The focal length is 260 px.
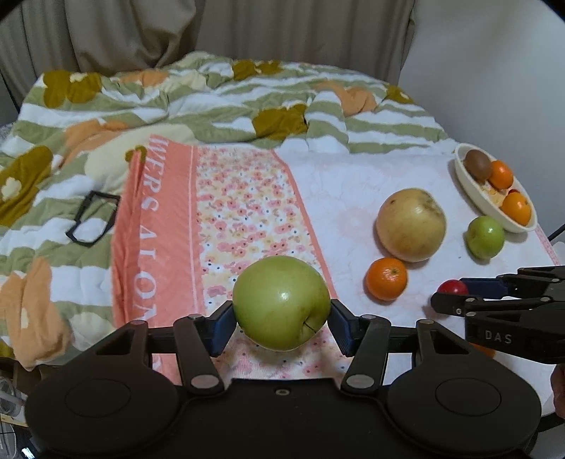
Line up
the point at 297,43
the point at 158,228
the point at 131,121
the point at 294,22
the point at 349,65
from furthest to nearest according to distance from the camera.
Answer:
the point at 349,65, the point at 297,43, the point at 294,22, the point at 131,121, the point at 158,228

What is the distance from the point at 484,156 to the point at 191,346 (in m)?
0.50

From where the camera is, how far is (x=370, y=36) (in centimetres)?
103.9

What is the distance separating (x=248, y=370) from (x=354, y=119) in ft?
2.70

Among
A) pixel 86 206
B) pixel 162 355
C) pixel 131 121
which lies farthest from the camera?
pixel 131 121

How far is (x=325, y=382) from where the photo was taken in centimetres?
6.3

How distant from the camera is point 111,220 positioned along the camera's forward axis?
0.46 meters

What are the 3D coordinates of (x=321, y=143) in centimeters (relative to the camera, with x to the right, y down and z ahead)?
(9.1, -23.8, 57.8)

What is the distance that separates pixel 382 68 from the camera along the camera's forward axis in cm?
117.9

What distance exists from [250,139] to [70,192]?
0.47 metres

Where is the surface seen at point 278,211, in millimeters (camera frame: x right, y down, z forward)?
(-4, -35, 261)

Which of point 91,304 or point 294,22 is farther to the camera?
point 294,22

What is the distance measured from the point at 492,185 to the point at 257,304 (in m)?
0.48

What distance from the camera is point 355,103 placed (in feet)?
2.59

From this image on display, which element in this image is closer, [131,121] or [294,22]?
[131,121]

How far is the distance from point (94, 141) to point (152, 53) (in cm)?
68.4

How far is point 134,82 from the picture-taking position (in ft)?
2.14

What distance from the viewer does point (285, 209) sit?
0.864 ft

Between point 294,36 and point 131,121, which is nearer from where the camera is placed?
point 131,121

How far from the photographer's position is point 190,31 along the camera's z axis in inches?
33.19

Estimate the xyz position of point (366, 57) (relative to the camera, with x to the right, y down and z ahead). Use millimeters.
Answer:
(479, -1077, 1162)

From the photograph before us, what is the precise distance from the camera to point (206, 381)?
2.43 inches

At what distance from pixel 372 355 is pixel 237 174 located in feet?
0.83
